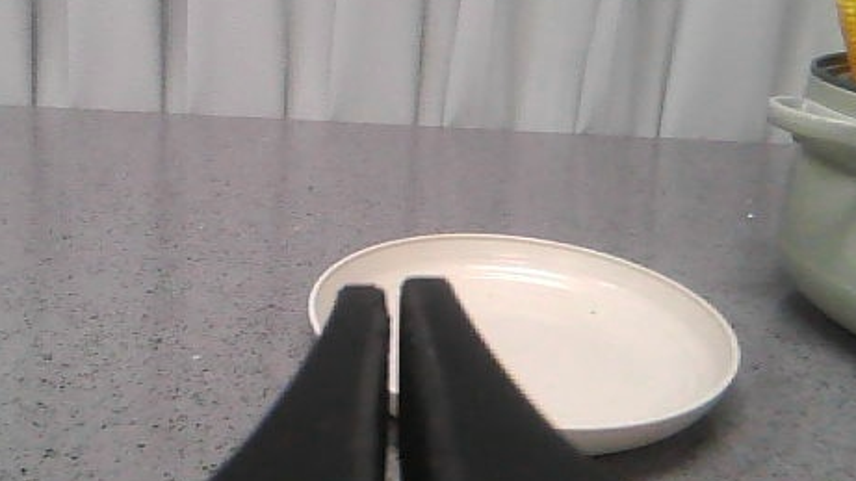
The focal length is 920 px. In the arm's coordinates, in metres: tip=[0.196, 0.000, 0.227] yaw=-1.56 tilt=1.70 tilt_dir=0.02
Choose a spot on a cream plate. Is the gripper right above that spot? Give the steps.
Cream plate: pixel (596, 346)
Where the gripper would land: below the picture
Gap right in the picture ≈ 0.112 m
Gap up in the picture ≈ 0.289 m
Picture right, in the arm's axes = (cos(yaw), sin(yaw)) = (cos(-1.56), sin(-1.56)) = (0.011, -1.000)
Picture up, in the arm's axes = (-sin(yaw), cos(yaw)) = (1.000, 0.011)
Move = gap right · picture right + gap up · picture up = 0.112 · (0.011, -1.000) + 0.289 · (1.000, 0.011) = (0.290, -0.109) m
Target = tip + move = (0.196, 0.000) + (0.290, -0.109) = (0.486, -0.109) m
Length of the move = √(0.290² + (-0.109)²) = 0.310 m
Lined up (within 0.02 m)? 0.310 ≥ 0.02, so no
